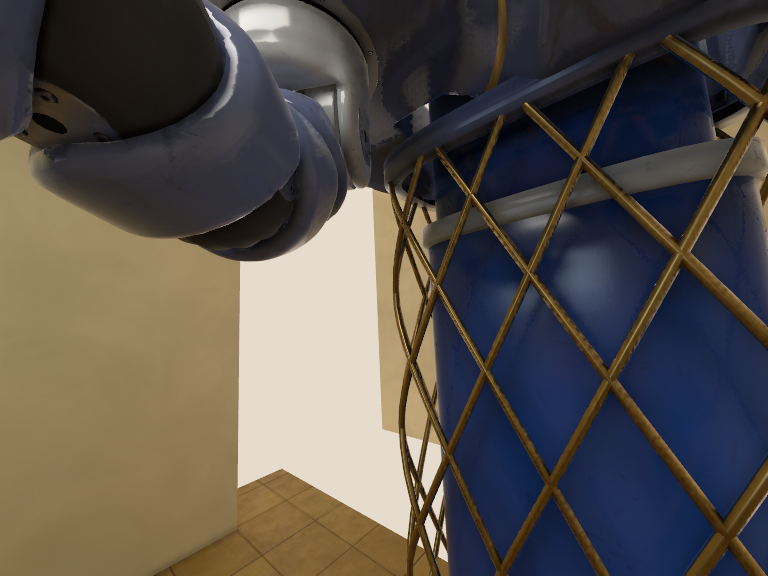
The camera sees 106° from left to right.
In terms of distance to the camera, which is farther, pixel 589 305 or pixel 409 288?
pixel 409 288

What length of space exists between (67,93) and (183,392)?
1729 millimetres

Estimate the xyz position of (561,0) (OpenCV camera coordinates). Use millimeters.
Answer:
(124, -201, 203)

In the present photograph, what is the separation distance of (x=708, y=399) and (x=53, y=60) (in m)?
0.407

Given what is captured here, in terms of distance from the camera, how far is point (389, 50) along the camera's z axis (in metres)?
0.311

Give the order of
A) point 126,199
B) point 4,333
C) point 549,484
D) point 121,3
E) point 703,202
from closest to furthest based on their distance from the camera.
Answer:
1. point 121,3
2. point 126,199
3. point 703,202
4. point 549,484
5. point 4,333

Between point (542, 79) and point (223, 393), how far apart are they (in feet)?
6.025

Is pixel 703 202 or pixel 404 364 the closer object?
pixel 703 202

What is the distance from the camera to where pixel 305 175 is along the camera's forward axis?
0.192 meters

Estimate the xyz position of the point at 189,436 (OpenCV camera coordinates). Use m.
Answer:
(-0.969, 0.740, 1.452)

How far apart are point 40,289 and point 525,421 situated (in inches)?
67.49

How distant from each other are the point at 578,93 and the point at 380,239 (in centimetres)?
282.8

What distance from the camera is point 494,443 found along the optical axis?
323 millimetres

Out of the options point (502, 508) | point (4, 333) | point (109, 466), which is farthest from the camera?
point (109, 466)

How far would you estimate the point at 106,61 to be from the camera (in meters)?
0.094

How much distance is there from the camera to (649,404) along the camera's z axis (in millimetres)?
243

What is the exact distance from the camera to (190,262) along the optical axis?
1.537 meters

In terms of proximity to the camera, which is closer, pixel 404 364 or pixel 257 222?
pixel 257 222

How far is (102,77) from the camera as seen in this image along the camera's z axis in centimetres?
9.6

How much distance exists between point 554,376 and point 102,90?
0.359 m

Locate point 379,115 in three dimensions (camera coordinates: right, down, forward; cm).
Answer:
(-0.6, -24.2, 40.8)

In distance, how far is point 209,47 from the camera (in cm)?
12.3

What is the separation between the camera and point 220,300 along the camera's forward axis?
162.7 cm
